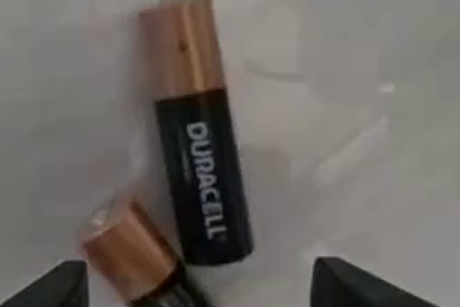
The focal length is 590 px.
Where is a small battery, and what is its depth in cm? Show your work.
Pixel: (191, 102)
Edge pixels: (161, 137), (231, 125)
Size in the image = √((231 − 161)² + (137 − 125)²) = 71 px
Physical size ≈ 1.3 cm
Distance from the camera = focal length × physical size / size in the image = 590 × 1.3 / 71 = 10.8 cm
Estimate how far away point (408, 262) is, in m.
0.132
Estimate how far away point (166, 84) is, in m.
0.108
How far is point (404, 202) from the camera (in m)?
0.129
